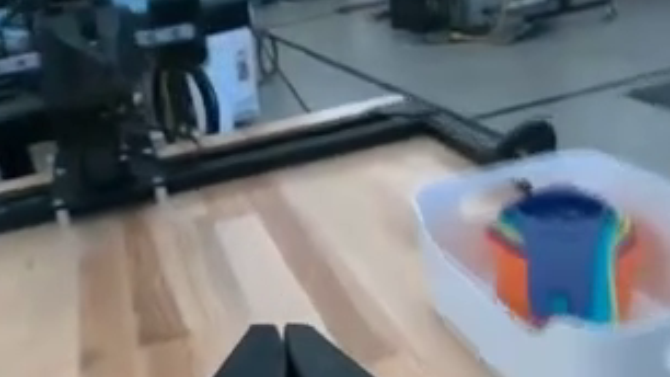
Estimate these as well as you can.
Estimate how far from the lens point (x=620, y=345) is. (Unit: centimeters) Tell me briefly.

Looks like 33.9 cm.

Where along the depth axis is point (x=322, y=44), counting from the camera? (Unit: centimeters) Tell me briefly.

The depth is 502.2 cm.

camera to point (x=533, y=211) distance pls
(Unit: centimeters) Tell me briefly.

Point (x=533, y=211) sits about 47.1 cm away.

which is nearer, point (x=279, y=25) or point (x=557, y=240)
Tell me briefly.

Pretty sure it's point (x=557, y=240).

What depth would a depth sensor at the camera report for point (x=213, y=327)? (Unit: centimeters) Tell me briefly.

Point (x=213, y=327) sits about 51.3 cm away.

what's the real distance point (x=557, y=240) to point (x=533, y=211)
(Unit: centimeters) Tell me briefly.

Roughly 4.4 cm.

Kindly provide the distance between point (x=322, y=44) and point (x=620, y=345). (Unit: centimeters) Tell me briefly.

It comes to 480.5 cm.

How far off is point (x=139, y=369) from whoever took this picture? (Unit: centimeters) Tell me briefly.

It's 46.8 cm away.

